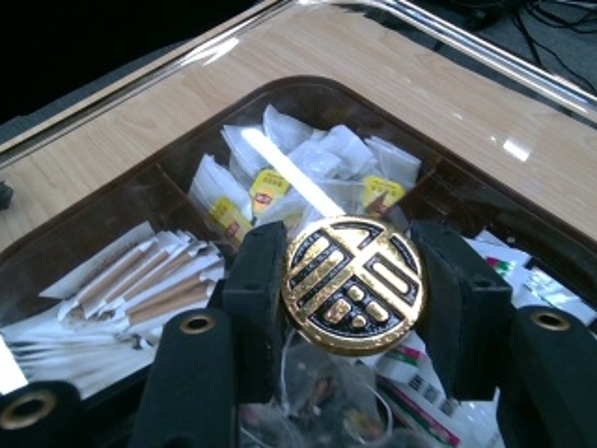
excess range of pixel (323,56) relative to pixel (291,288) ... 12.1 inches
less depth (pixel (385,430) vs pixel (452,273)) ... pixel (452,273)
camera range to pixel (194,297) ... 8.6 inches
nearer the camera, pixel (103,376) or pixel (489,135) ... pixel (103,376)
point-to-point distance pixel (385,430)–pixel (489,135) ... 9.9 inches
